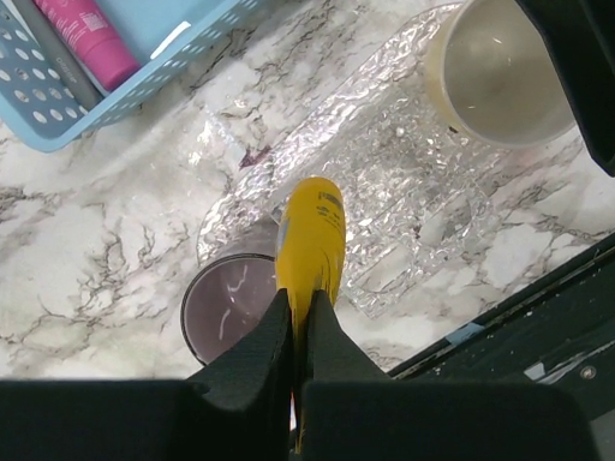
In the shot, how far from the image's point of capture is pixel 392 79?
12.94 inches

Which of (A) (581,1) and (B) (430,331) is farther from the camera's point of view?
(B) (430,331)

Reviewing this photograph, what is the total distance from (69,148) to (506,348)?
1.248ft

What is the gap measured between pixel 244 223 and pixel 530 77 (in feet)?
0.73

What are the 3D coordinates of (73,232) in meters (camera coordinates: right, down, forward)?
(-0.184, 0.001, 0.376)

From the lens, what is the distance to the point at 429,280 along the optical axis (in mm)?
369

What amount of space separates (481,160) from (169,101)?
229 mm

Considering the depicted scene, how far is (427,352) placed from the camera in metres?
0.39

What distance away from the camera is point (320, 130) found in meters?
0.34

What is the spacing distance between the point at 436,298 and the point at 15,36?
347 mm

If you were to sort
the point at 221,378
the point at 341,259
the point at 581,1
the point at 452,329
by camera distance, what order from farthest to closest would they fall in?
the point at 452,329, the point at 341,259, the point at 581,1, the point at 221,378

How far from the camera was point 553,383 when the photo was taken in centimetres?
38.5

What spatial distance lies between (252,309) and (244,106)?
15.4 centimetres

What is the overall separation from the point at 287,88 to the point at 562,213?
225mm

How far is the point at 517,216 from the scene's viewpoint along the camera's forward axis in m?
0.35

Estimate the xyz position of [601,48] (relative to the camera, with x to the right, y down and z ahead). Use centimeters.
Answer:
(8.4, -5.2, 13.1)

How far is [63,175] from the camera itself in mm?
364

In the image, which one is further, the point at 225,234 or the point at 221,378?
the point at 225,234

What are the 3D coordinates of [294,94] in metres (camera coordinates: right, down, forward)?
(-0.009, -0.097, 0.336)

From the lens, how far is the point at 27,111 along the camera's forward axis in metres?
0.28

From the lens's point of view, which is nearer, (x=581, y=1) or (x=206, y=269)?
(x=581, y=1)

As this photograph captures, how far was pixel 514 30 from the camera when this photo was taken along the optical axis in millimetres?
288

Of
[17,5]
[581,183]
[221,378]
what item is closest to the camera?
[221,378]
